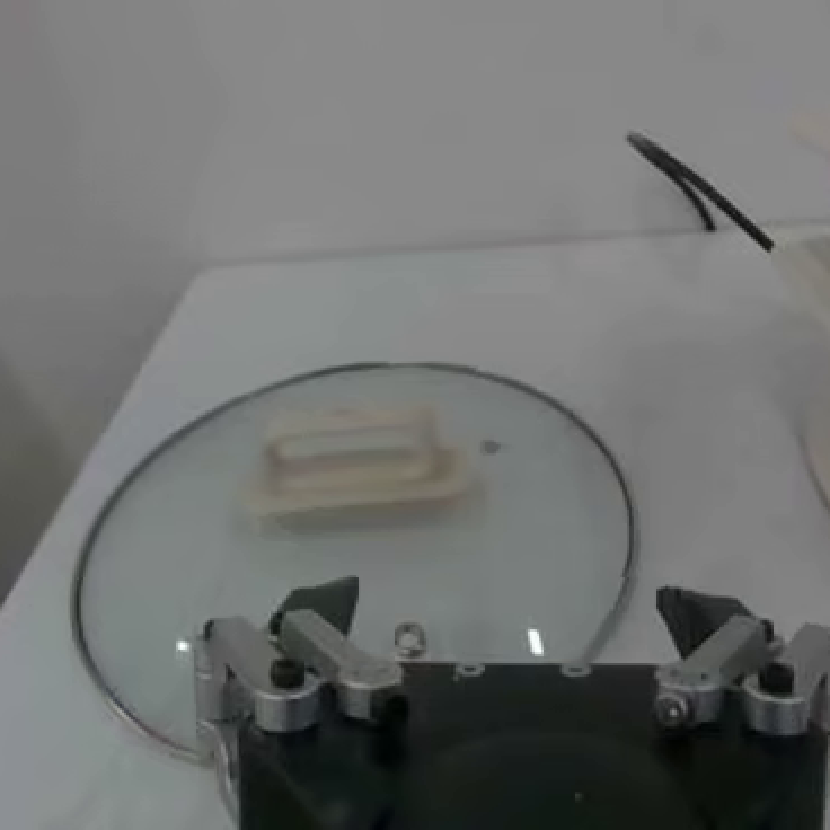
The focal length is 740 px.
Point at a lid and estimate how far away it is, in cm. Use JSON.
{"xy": [409, 477], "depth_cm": 36.5}
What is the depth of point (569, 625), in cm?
32.9
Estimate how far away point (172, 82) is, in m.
0.56
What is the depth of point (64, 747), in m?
0.30
